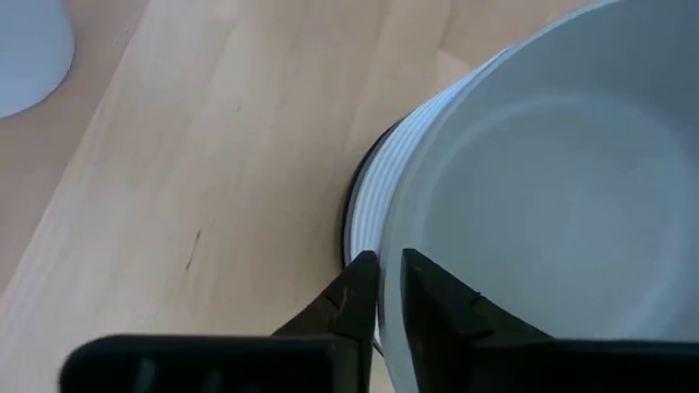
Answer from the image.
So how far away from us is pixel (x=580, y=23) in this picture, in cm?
That's 11.6 centimetres.

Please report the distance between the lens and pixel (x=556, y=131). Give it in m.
Pixel (x=556, y=131) sits about 0.141 metres away.

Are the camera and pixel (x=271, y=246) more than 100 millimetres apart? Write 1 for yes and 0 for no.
1

